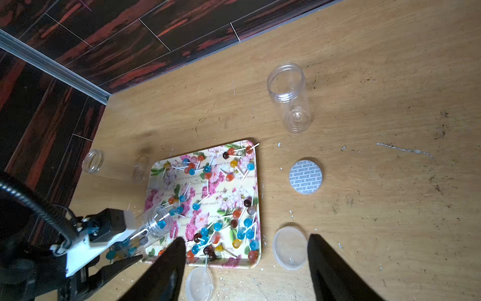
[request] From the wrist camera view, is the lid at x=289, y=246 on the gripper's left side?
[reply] no
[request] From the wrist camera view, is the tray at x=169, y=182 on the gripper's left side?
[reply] yes
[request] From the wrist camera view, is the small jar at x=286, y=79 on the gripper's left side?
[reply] no
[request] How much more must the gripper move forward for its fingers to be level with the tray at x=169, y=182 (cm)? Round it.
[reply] Around 27 cm to go.
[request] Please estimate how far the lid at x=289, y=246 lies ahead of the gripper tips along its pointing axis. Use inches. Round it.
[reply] 4 in from the fingertips.
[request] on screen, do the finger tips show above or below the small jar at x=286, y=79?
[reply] In the photo, the finger tips are below the small jar at x=286, y=79.
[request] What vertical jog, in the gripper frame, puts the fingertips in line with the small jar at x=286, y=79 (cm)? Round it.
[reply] Go 6 cm up.
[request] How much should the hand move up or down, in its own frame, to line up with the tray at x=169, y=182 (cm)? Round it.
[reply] Move the gripper 17 cm down.
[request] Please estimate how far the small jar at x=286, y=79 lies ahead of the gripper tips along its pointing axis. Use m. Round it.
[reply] Roughly 0.19 m.
